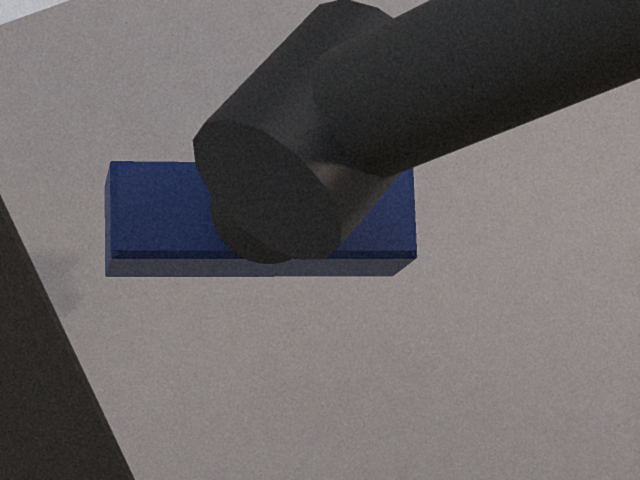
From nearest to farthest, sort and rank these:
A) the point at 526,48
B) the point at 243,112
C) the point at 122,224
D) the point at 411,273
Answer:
the point at 526,48 → the point at 243,112 → the point at 122,224 → the point at 411,273

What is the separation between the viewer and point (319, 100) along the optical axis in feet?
1.698

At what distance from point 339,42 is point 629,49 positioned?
0.403 ft

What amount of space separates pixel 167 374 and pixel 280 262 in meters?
0.284

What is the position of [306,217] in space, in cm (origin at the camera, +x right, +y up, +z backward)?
(-0.4, 0.7, -53.1)

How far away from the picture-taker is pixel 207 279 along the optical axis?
896 millimetres

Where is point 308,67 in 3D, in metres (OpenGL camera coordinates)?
(-0.004, 0.056, -0.528)

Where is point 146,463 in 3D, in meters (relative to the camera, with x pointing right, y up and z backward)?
(-0.105, -0.136, -0.978)

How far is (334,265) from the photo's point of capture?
69.7cm

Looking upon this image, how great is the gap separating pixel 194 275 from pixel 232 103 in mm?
194

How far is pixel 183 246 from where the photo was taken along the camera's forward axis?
2.188 ft

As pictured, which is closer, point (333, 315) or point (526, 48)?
point (526, 48)

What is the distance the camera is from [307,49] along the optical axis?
1.755 feet

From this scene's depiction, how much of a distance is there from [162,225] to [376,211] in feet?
0.299

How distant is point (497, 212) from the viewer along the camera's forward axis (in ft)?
3.050

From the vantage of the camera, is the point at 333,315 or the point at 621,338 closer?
the point at 333,315

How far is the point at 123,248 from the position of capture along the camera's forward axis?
2.173ft

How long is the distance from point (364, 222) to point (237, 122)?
0.176 m

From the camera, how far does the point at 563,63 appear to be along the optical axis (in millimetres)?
453

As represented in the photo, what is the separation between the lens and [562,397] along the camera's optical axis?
1.057 metres

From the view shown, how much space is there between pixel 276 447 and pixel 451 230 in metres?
0.186

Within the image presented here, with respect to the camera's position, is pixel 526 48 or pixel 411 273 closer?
pixel 526 48

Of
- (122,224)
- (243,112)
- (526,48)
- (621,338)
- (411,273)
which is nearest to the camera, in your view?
(526,48)
